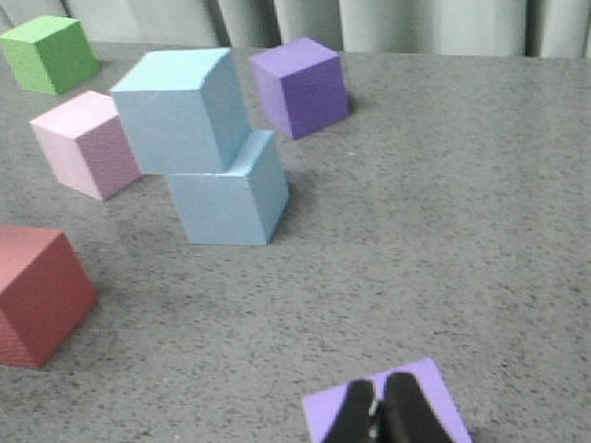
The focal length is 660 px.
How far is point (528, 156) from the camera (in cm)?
52.3
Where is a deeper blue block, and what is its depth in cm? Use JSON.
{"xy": [232, 194], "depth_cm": 44.7}
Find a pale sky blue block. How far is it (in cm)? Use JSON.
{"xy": [181, 108], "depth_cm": 41.0}
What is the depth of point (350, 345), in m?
0.391
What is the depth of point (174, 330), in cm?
41.6
